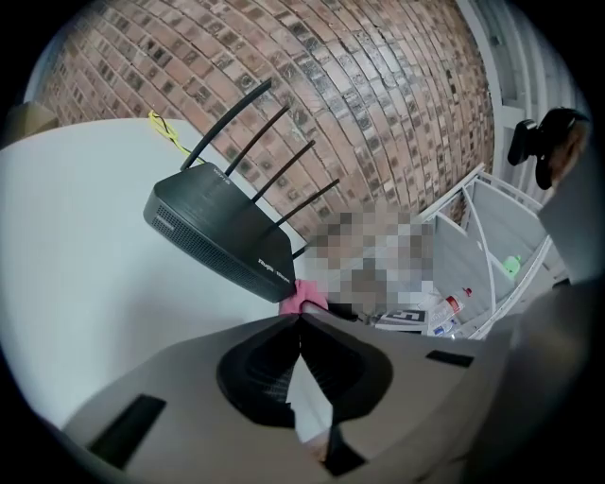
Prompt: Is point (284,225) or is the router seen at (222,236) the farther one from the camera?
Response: My answer is point (284,225).

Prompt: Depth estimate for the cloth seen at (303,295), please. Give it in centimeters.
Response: Close to 24.3cm.

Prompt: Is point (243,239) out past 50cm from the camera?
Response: no

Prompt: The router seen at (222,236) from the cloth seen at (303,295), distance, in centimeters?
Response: I get 16.5cm.

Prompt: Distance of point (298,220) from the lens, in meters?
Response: Roughly 0.601m from the viewpoint.

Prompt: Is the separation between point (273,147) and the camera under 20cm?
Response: no

